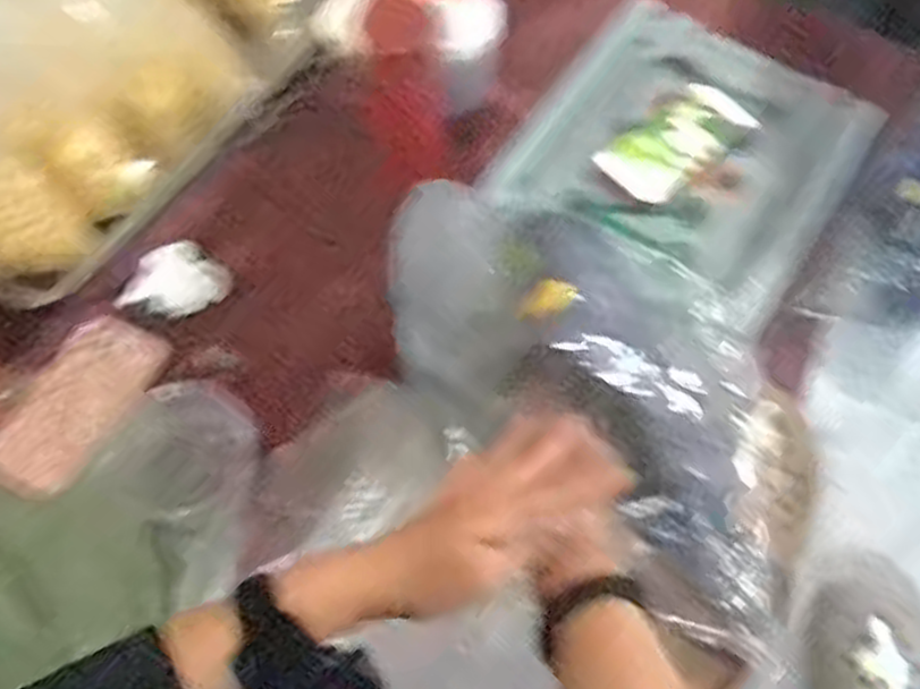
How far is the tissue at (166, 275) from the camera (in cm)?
84.4
